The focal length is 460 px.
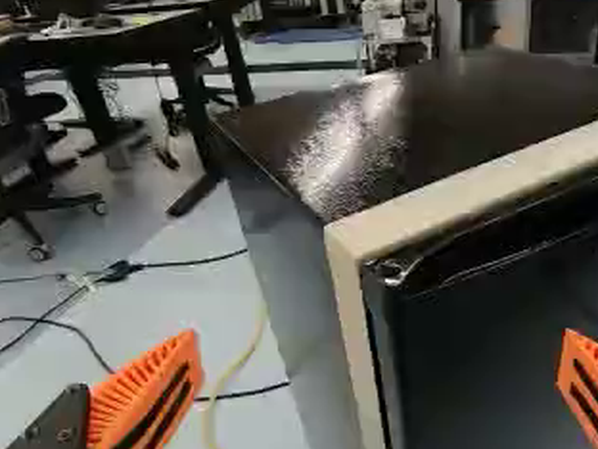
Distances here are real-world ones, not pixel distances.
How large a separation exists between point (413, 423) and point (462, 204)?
0.17 metres

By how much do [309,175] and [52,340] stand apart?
1.48 m

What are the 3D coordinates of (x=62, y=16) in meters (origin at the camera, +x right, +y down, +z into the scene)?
(-0.947, -0.847, 2.103)

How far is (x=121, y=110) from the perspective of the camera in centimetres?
396.4

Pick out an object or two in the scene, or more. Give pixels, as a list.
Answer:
- fridge (547, 363)

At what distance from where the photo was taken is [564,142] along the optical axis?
374mm

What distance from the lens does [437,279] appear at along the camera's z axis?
10.99 inches

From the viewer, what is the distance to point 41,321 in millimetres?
1698

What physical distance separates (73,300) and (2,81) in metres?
0.81

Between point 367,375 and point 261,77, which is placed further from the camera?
point 261,77

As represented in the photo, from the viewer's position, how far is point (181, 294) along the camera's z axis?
1.68 m

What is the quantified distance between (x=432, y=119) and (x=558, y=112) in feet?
0.43

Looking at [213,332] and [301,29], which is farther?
[301,29]

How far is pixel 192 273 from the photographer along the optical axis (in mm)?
1791

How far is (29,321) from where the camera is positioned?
1.71 meters

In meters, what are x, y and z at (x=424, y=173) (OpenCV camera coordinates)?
(0.104, -0.042, 0.370)

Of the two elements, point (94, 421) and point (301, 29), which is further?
point (301, 29)

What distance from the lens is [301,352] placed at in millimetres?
583
